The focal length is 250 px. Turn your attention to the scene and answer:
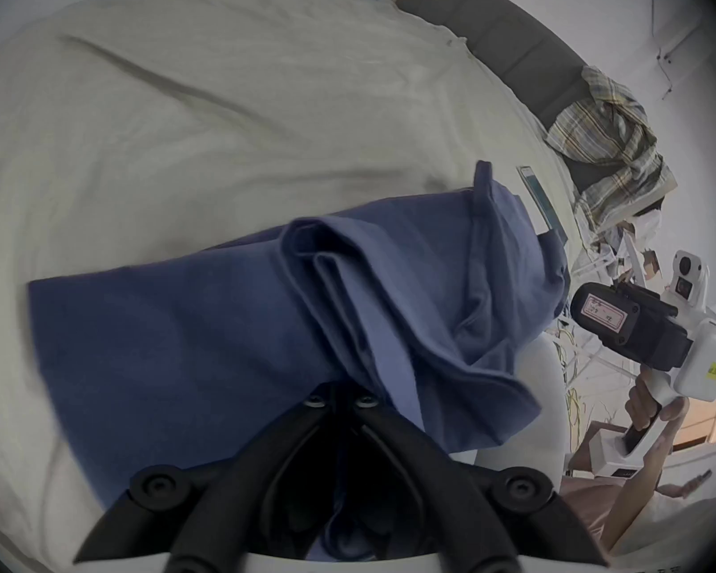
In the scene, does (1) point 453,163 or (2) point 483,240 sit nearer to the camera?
(2) point 483,240

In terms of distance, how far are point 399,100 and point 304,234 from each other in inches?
9.02

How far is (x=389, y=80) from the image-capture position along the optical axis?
0.242 metres

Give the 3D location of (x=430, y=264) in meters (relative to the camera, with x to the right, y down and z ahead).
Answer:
(0.043, -0.012, 0.145)

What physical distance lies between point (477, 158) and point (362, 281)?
276mm

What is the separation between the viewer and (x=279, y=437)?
0.221ft

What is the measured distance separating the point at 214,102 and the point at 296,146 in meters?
0.074

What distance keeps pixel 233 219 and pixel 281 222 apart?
2.7 cm

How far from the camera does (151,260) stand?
0.318 ft

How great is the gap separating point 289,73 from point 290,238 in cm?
18.2

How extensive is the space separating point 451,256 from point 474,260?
0.019 meters

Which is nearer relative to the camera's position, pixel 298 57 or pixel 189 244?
pixel 189 244

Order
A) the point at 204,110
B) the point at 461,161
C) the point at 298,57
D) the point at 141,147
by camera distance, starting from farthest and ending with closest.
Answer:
the point at 461,161 > the point at 298,57 > the point at 204,110 > the point at 141,147

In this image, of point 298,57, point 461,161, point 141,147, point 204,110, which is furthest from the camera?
point 461,161

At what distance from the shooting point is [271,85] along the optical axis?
0.520ft

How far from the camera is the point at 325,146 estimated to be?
0.164 m

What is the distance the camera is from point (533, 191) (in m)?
0.362

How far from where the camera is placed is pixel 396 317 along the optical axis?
0.391 feet

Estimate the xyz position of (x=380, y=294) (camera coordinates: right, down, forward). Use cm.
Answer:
(1.0, 0.4, 11.7)

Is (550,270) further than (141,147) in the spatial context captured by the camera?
Yes

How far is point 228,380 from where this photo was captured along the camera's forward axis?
0.105 metres

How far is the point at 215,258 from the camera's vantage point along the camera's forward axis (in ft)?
0.361

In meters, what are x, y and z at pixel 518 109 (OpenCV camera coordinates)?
(0.430, -0.447, 0.466)
